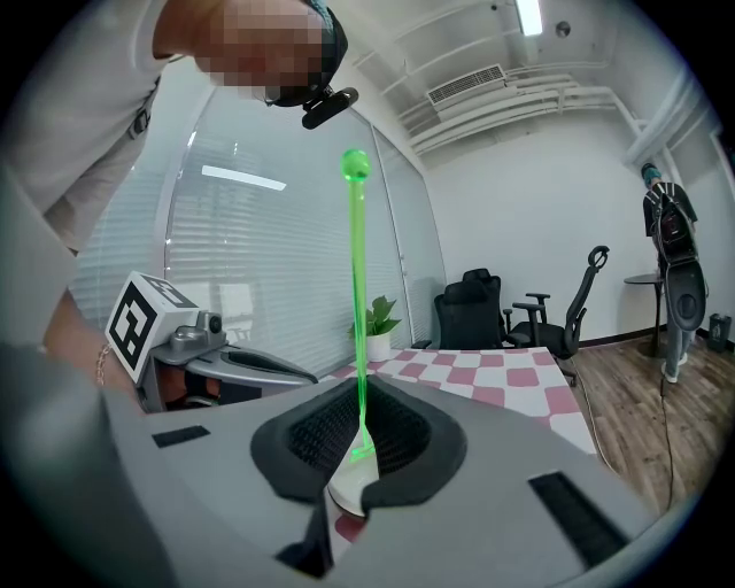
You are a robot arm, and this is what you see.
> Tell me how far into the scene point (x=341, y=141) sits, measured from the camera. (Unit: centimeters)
80.5 centimetres
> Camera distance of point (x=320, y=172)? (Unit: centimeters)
67.1 centimetres
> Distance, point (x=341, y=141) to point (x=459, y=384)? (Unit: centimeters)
121.6 centimetres
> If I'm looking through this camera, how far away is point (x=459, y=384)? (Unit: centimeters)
33.8 centimetres
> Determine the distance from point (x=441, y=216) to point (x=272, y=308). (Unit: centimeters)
220.9 centimetres
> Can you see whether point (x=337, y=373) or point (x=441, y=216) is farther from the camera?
Point (x=441, y=216)
